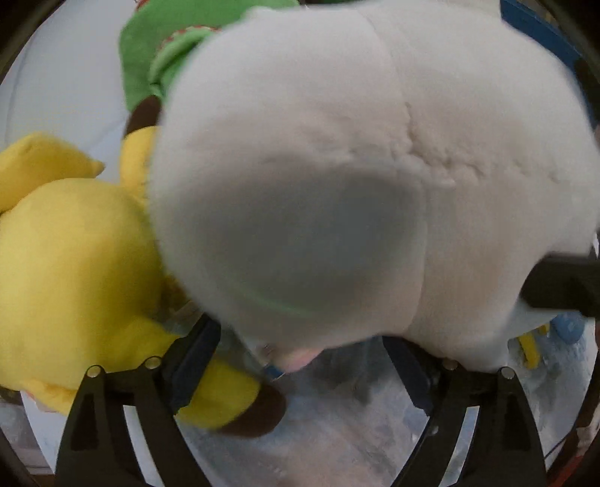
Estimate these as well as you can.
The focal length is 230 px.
Q: quick q: the surface at (187,379) farther from cam than the surface at (301,414)?
[A] Yes [B] No
A: B
Q: How far back from the lens is the surface at (353,384)?
[A] 10.9 centimetres [B] 6.1 centimetres
A: A
Q: Where along the depth axis is the surface at (285,450), counting from the camera?
[A] 2.8 centimetres [B] 4.2 centimetres [C] 6.3 centimetres [D] 9.4 centimetres
A: D
Q: The surface at (386,410) — depth?
[A] 10.1 centimetres [B] 4.9 centimetres
A: A
